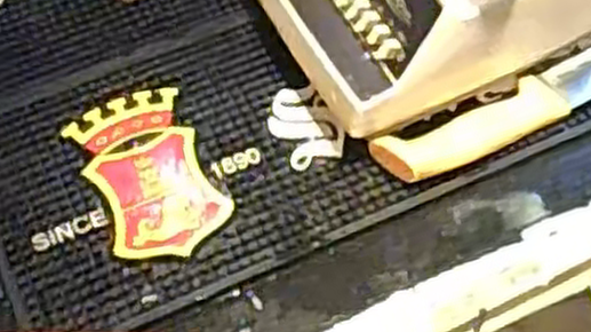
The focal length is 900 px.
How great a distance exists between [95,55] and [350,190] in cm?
21.5

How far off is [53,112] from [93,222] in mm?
96

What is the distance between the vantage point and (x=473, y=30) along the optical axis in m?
0.54

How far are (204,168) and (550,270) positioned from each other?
0.23 m

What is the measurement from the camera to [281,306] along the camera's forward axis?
1.826 ft

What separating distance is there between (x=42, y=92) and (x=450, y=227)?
0.30 metres

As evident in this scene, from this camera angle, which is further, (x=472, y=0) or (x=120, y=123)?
(x=120, y=123)

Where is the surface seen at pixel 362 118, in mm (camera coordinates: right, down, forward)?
(41, -29, 557)

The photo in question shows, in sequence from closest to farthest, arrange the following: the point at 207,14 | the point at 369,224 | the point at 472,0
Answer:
the point at 472,0, the point at 369,224, the point at 207,14

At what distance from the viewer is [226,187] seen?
59.5cm

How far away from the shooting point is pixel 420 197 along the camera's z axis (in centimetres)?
58.8

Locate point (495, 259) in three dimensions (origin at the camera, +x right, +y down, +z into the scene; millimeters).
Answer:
(125, 58, 574)

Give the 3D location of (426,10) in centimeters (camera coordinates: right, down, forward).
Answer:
(7.7, -9.1, 53.3)

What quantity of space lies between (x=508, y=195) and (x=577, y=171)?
54 mm

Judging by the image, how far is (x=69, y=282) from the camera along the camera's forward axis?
560mm

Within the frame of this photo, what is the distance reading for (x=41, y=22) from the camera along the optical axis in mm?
673

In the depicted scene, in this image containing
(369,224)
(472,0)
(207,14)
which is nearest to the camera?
(472,0)

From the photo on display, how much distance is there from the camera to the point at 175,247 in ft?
1.87

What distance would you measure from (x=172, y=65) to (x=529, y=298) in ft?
0.95

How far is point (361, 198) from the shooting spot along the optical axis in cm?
58.9

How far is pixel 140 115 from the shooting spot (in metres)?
0.62

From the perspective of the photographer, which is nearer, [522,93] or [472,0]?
[472,0]
